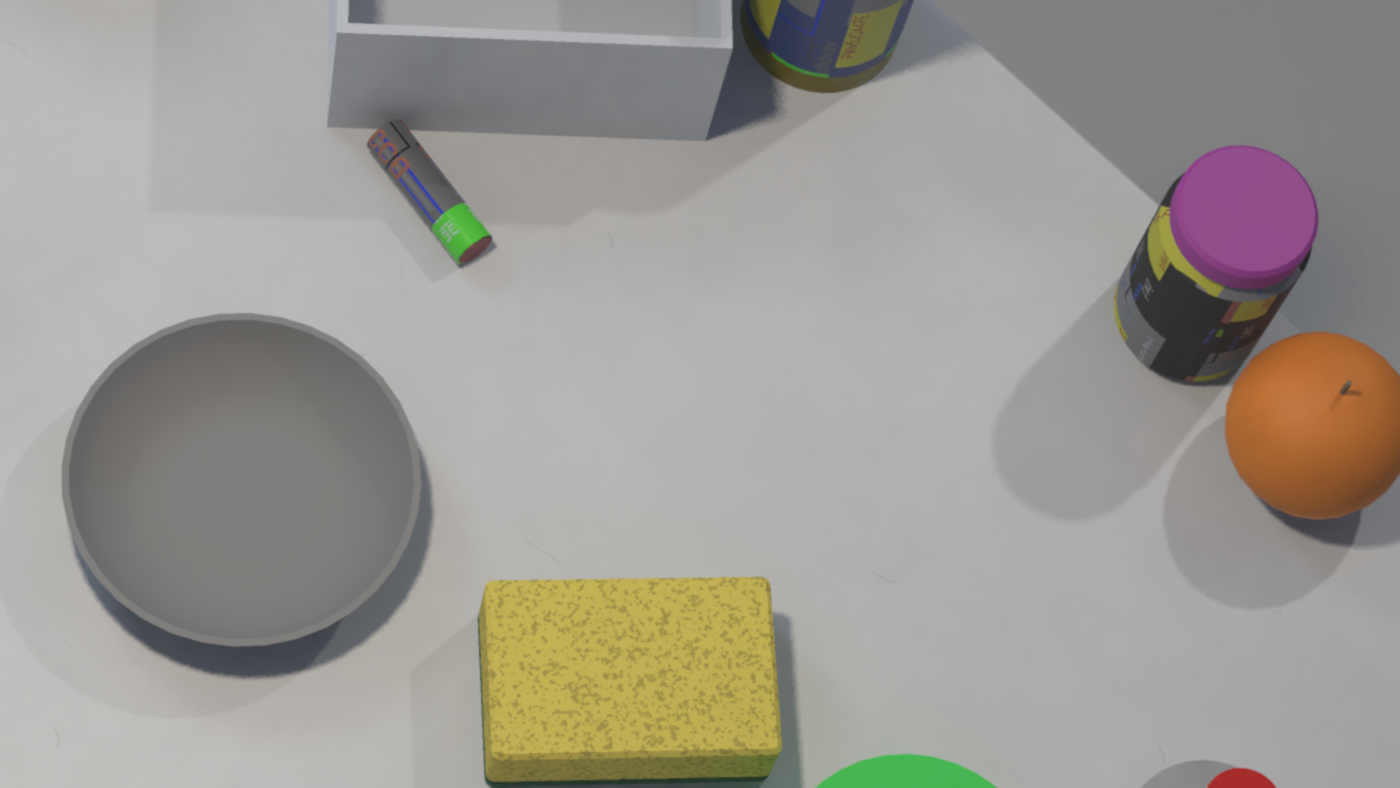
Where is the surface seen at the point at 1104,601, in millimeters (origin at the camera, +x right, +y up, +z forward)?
(167, -85, 1694)

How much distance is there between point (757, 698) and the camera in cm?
161.8

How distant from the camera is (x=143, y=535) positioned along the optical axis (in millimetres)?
1646

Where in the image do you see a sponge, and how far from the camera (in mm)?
(628,681), 1614 mm

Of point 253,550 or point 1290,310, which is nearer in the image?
point 253,550

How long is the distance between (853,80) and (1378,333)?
2.847ft

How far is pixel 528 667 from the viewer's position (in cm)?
161.1

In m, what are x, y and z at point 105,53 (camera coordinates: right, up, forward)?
(-0.250, 0.143, 1.731)

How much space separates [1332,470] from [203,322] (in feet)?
1.509

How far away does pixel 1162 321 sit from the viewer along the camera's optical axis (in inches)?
66.72

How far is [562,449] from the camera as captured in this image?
1.689m

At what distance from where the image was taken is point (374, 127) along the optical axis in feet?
5.684

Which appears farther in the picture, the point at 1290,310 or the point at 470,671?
the point at 1290,310

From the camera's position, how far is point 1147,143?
257.8cm

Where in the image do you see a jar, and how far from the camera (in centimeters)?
(1216, 263), 163.9 centimeters

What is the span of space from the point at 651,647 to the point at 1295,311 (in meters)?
1.015

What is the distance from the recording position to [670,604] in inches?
64.11

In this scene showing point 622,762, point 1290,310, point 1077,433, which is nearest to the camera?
point 622,762

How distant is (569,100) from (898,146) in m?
0.149
